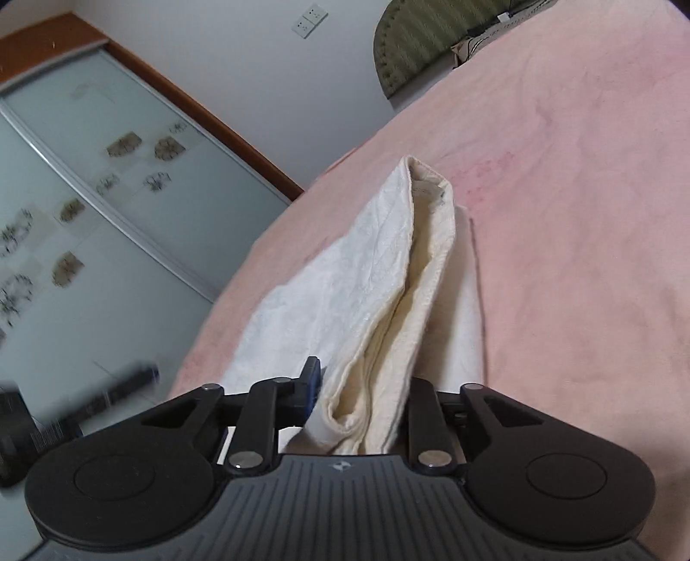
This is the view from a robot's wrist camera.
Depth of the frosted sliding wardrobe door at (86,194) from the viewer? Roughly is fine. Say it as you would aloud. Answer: thirty-seven inches
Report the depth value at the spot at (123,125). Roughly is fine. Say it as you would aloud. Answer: forty-six inches
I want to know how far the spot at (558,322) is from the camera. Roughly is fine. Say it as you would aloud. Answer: four inches
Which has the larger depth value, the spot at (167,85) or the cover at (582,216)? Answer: the spot at (167,85)
